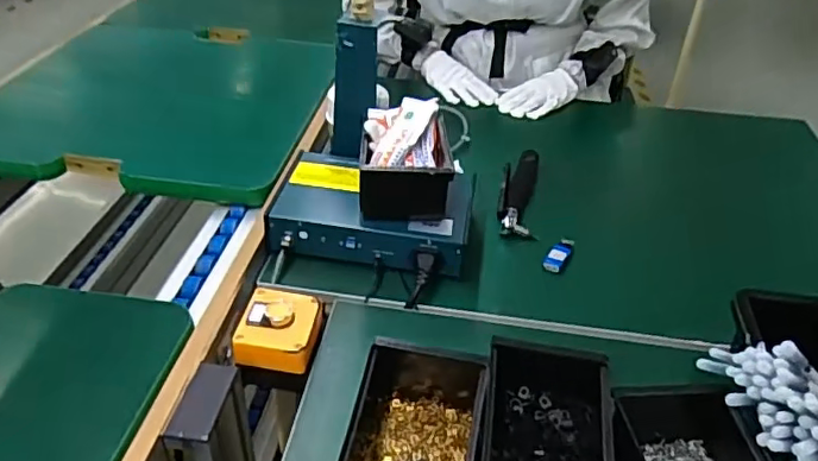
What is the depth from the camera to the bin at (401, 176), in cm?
79.7
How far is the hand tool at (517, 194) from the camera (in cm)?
91.1
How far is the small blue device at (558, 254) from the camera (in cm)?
81.0
